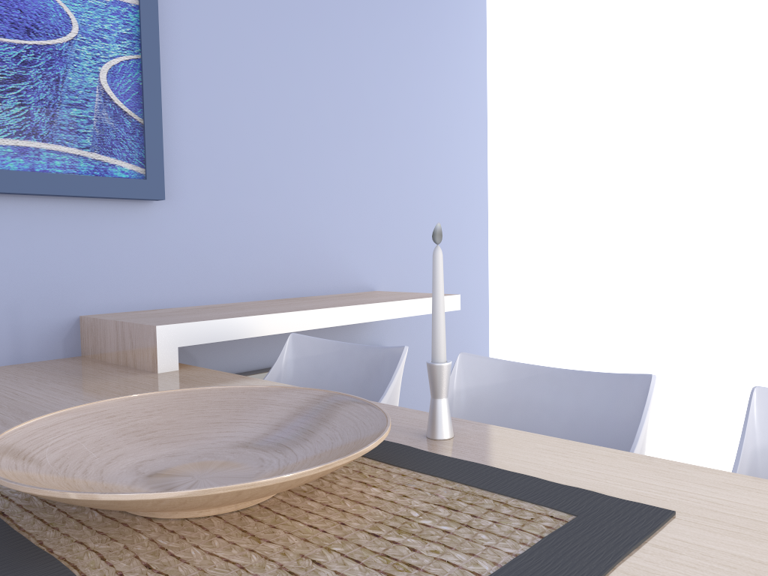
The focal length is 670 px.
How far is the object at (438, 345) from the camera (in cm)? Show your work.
Edges: (438, 223), (437, 439)
Actual span ≈ 35.1 cm
Span in the image = √((438 - 437)² + (439 - 223)²) = 216 px
Depth = focal length · actual span / span in the image = 670 · 35.1 / 216 = 108.9 cm
